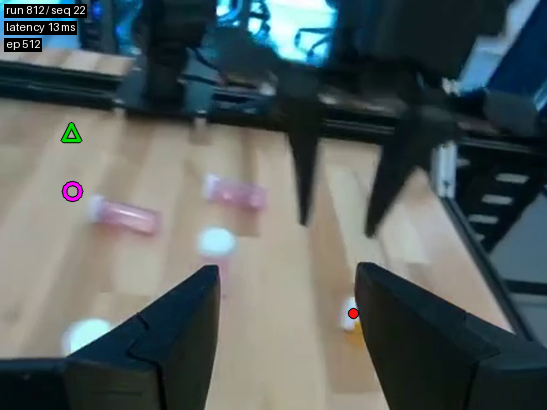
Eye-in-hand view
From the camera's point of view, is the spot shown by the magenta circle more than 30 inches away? No
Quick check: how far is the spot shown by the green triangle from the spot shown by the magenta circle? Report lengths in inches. 4.5
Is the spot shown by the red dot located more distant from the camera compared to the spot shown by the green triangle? No
